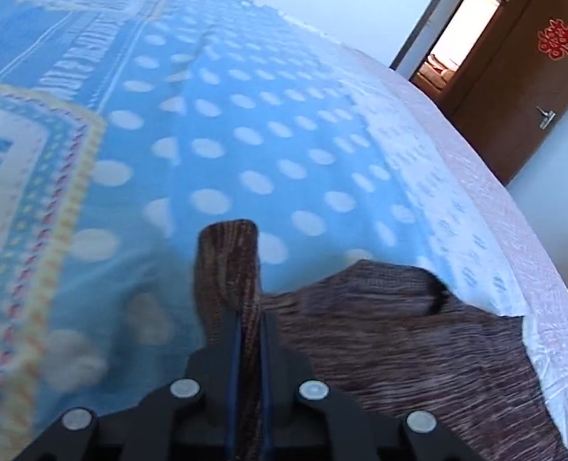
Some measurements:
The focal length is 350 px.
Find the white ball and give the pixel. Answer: I can't spot any white ball.
Estimate the camera's range to point (376, 397). No need to be exact. Answer: Close to 193 mm.
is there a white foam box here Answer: no
